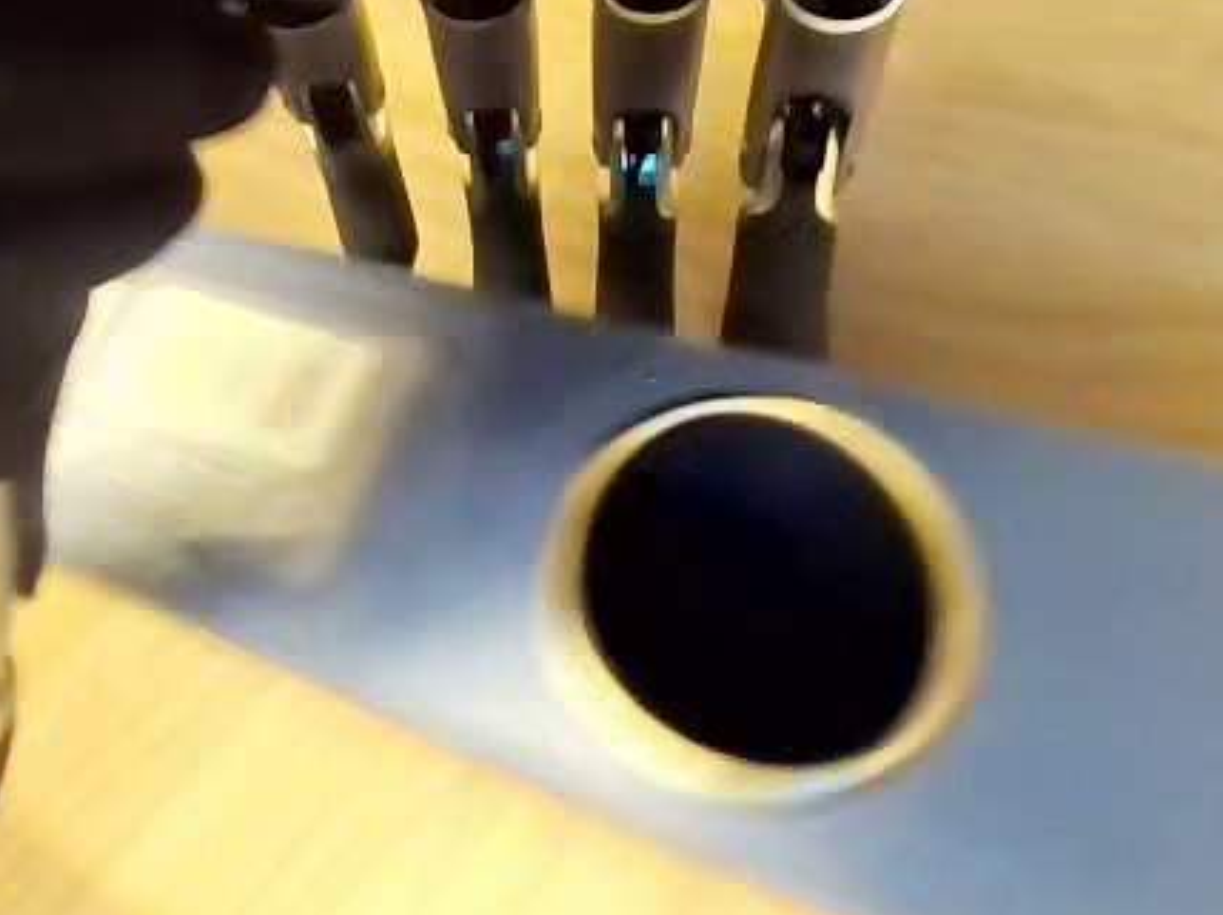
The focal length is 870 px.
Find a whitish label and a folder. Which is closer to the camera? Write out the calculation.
Whitish label: pixel (206, 446), depth: about 14.5 cm
Folder: pixel (1133, 725), depth: about 9.3 cm
Depths: 9.3 < 14.5
Answer: folder
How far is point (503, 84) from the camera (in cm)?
15.3
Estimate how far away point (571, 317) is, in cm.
11.8
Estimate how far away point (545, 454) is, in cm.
11.0
